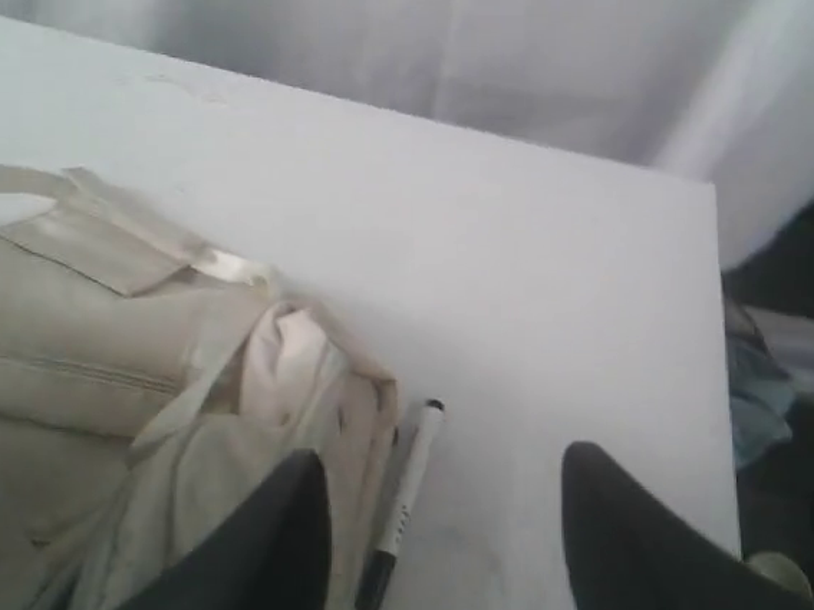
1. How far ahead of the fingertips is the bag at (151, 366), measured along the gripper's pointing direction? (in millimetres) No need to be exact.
291
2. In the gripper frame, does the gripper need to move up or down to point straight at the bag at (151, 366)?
down
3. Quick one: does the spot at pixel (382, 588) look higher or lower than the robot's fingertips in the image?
lower
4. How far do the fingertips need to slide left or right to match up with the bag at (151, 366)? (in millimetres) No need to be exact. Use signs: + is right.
-167
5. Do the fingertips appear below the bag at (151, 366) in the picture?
yes
